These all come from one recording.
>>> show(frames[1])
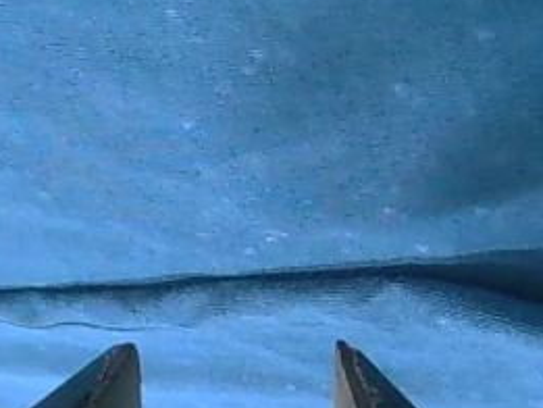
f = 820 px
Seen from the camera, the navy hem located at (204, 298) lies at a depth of 19.7 cm.
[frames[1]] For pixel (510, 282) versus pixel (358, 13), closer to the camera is pixel (358, 13).
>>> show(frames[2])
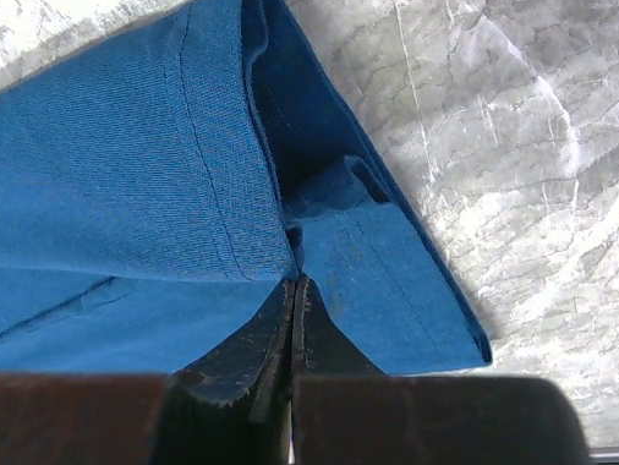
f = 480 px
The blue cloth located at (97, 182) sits 16.7 cm from the camera.
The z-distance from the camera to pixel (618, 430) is 27.3 cm.
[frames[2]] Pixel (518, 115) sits 15.3 cm from the camera.
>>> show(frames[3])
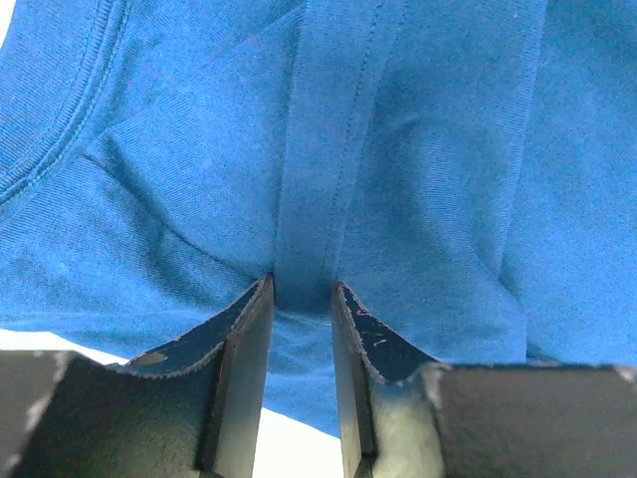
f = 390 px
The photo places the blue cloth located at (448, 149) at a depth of 12.2 cm.
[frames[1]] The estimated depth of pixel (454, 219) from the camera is 15.7 cm.
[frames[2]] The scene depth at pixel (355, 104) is 16.1 cm.
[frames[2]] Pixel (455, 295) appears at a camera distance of 21.1 cm.
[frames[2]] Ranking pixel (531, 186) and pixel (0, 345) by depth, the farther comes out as pixel (0, 345).
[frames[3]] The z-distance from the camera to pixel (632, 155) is 13.6 cm.
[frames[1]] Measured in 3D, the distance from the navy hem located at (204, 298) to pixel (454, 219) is 6.8 cm.
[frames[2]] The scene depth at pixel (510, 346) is 23.7 cm.
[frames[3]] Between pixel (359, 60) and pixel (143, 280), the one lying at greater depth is pixel (143, 280).
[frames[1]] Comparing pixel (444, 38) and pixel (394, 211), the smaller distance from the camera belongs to pixel (444, 38).
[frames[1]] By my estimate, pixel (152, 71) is 14.8 cm from the camera.
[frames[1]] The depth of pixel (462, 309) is 16.4 cm.
